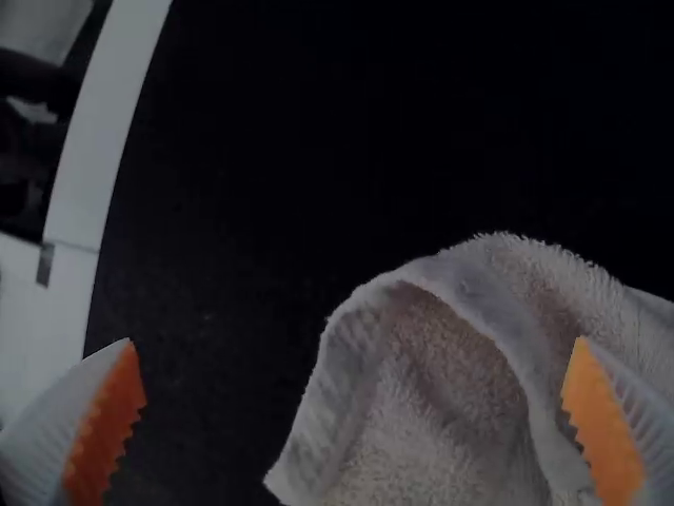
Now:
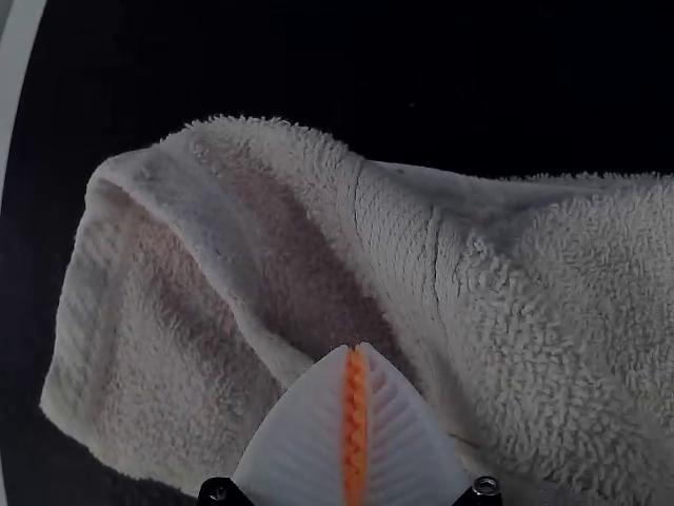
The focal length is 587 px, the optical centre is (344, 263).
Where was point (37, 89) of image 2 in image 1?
[162, 112]
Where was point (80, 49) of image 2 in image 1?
[226, 82]
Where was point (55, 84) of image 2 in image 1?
[190, 113]
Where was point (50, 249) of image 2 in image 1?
[180, 287]
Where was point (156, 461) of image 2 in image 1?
out of view
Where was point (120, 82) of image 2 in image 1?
[287, 132]
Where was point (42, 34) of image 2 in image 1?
[167, 53]
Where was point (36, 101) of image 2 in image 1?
[161, 126]
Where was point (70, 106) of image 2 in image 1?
[213, 142]
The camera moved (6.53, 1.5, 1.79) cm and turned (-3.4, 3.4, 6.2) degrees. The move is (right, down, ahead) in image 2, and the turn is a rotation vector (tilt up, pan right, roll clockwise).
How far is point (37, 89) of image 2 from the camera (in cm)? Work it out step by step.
Match in image 1: (162, 112)
Lens distortion: too large to triangulate
Depth by eye ≈ 37.0 cm
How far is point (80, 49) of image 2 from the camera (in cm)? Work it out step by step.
Match in image 1: (226, 82)
Lens distortion: too large to triangulate
Depth by eye ≈ 32.6 cm
